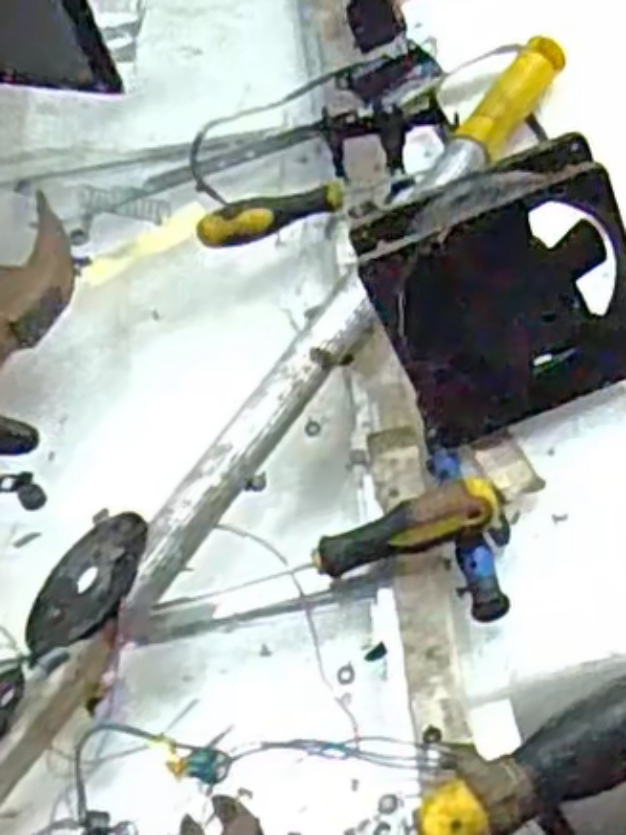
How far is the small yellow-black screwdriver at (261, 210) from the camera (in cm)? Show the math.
Edges: (197, 236), (343, 187)
True span across the view ≈ 8.9 cm
Span in pixels = sqrt((343 - 197)^2 + (236 - 187)^2) = 154 px
Focal length ≈ 1150 px
Depth = focal length * true span / span in pixels = 1150 * 8.9 / 154 = 66.5 cm
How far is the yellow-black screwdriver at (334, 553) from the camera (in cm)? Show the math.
Edges: (156, 605), (503, 499)
True span across the view ≈ 16.6 cm
Span in pixels = sqrt((503 - 156)^2 + (605 - 499)^2) = 363 px
Depth = focal length * true span / span in pixels = 1150 * 16.6 / 363 = 52.6 cm
